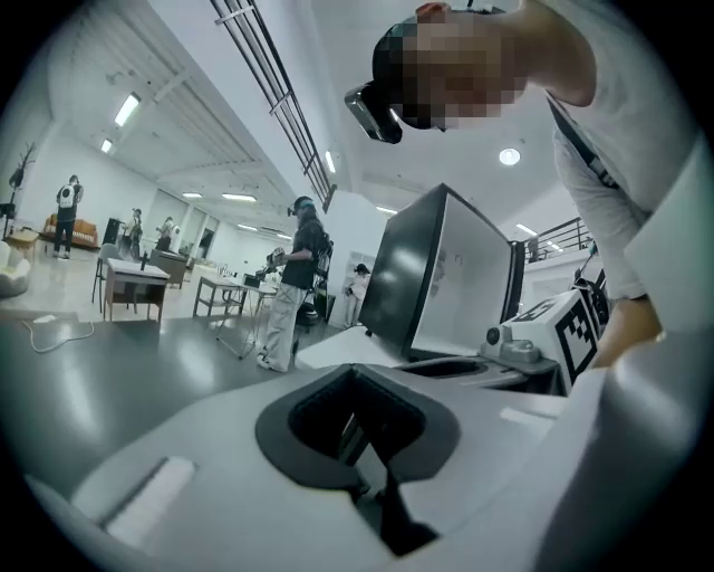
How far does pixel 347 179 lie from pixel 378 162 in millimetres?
1391

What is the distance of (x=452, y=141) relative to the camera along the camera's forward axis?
11.842 ft

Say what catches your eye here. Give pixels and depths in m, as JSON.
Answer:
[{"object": "headset", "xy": [302, 202], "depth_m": 1.488}, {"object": "fridge", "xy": [446, 279], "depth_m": 0.671}]

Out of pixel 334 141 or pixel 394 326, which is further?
pixel 334 141

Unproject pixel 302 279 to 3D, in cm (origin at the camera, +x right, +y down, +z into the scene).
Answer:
(-44.4, -0.6, 145.1)

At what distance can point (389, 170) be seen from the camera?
5.726 m

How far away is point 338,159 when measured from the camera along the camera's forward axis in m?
5.065

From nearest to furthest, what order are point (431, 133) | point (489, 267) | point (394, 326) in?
point (394, 326), point (489, 267), point (431, 133)

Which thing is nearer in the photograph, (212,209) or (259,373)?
(259,373)

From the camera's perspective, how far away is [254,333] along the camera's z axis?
81.36 inches

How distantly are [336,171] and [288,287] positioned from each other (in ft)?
19.942

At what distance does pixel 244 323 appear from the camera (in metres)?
2.290

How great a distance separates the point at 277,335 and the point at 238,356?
49.9cm

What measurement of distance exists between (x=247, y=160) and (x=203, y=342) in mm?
3149

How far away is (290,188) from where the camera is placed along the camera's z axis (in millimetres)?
2864

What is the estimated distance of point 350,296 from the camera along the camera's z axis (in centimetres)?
384.7

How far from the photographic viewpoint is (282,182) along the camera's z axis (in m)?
2.705

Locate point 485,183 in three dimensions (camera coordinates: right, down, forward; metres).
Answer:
(4.545, -3.311, 4.369)
